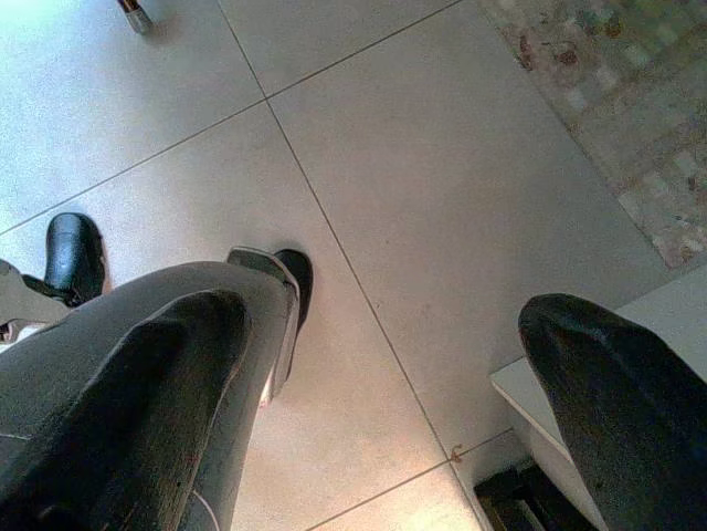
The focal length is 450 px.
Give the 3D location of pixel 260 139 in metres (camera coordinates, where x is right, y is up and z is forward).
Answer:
(-0.128, 0.169, 0.613)

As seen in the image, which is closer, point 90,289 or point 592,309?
point 592,309

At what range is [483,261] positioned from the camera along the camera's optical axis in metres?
0.623

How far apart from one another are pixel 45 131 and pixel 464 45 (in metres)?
0.579

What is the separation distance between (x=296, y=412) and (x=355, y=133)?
1.302 feet

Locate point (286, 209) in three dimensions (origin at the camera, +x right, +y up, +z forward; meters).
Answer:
(-0.093, 0.074, 0.618)

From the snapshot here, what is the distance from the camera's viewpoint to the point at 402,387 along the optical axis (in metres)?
0.635

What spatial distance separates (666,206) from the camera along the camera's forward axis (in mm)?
628

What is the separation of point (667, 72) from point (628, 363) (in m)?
0.722

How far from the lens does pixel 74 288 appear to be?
0.597m

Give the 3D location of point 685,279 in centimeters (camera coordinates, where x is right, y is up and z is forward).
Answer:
(45.3, -2.1, 60.7)

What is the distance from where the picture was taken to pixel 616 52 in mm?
605

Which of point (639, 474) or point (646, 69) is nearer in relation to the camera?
point (639, 474)

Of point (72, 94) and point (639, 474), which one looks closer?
point (639, 474)

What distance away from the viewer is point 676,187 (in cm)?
62.5

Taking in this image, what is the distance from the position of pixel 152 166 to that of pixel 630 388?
0.649 meters

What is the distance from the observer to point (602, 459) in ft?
0.247

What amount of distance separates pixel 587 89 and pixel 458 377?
0.439 m

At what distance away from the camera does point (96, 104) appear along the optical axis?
600 millimetres

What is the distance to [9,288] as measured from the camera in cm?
52.0
